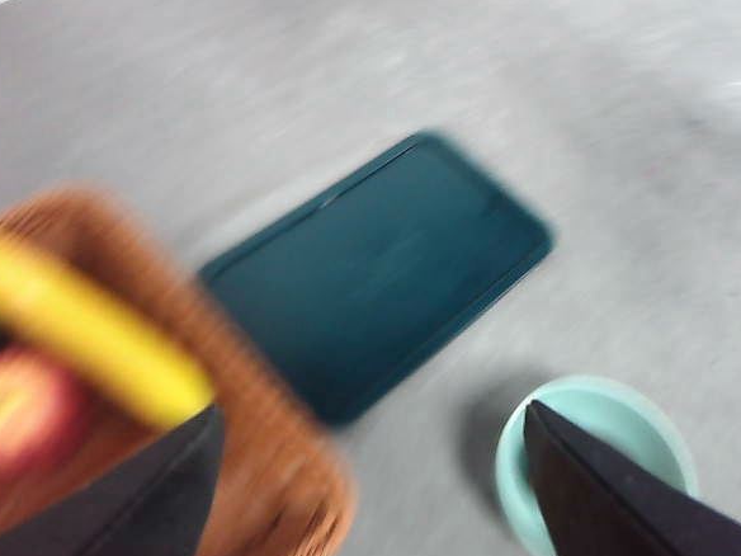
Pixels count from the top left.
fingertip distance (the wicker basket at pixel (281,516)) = 26.1 centimeters.
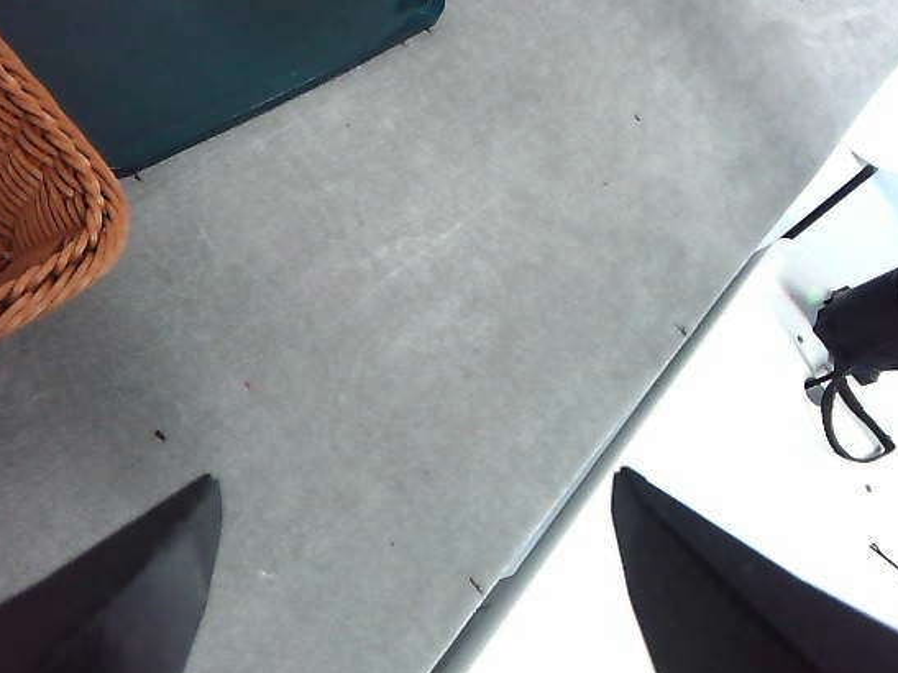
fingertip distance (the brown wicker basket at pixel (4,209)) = 24.9 centimeters.
